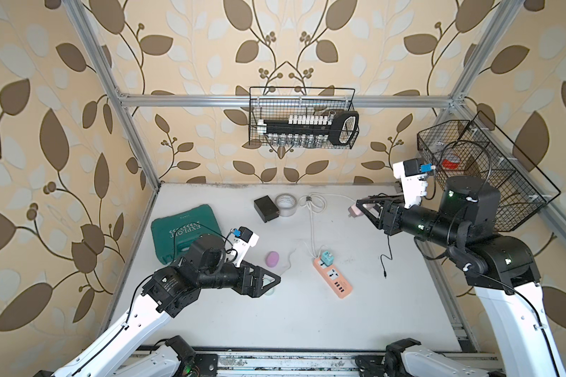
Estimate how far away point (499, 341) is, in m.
0.395
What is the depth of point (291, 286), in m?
0.913
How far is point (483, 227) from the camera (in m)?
0.404
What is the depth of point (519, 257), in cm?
37.1
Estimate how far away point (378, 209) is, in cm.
57.9
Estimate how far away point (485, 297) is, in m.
0.392
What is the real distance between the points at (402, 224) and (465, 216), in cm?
10.7
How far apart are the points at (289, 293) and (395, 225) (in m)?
0.503
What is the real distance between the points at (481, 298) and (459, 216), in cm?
12.9
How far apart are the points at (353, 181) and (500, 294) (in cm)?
93.2
